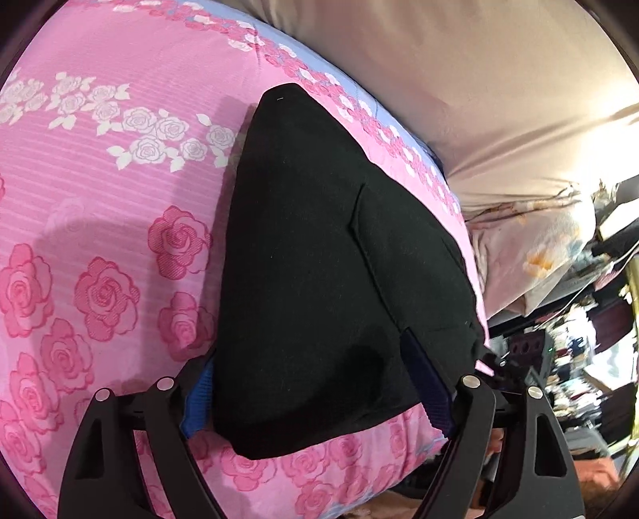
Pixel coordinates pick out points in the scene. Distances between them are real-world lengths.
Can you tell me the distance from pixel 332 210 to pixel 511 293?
78.8 cm

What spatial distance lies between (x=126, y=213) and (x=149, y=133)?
59 millimetres

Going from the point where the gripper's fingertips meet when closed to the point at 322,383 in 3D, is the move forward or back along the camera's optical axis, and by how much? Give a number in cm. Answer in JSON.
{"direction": "back", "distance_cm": 3.1}

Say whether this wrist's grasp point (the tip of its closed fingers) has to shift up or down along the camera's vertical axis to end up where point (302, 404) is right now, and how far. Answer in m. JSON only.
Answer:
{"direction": "down", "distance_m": 0.023}

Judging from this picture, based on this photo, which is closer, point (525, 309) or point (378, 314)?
point (378, 314)

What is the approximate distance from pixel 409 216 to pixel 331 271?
0.359ft

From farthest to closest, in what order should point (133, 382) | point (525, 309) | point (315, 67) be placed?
1. point (525, 309)
2. point (315, 67)
3. point (133, 382)

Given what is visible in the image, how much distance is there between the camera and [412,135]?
22.45 inches

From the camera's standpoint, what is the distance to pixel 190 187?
0.12 metres

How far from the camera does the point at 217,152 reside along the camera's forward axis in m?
0.14

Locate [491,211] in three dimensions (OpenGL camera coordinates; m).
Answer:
(0.601, 0.193, -0.700)

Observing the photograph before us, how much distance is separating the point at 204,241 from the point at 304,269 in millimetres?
56

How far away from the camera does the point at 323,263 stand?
4.72 inches

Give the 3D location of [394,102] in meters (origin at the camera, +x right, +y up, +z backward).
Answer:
(0.170, 0.376, -0.456)

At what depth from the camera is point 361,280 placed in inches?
5.19

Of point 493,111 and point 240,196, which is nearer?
point 240,196

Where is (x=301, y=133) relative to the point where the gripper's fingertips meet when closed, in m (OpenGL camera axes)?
(-0.012, 0.121, -0.013)

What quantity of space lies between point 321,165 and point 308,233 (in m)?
0.05

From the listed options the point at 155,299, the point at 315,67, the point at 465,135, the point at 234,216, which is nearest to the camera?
the point at 155,299

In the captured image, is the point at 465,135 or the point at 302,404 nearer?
the point at 302,404

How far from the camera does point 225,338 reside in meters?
0.09

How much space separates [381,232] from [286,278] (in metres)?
0.08

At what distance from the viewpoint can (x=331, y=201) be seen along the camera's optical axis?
138 mm

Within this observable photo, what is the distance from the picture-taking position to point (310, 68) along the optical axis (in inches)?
12.41

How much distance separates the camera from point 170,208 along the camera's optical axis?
0.360 feet

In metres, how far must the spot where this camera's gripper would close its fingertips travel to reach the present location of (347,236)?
0.05

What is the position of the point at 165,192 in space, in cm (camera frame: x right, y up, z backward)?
(-8.4, 4.0, -11.0)
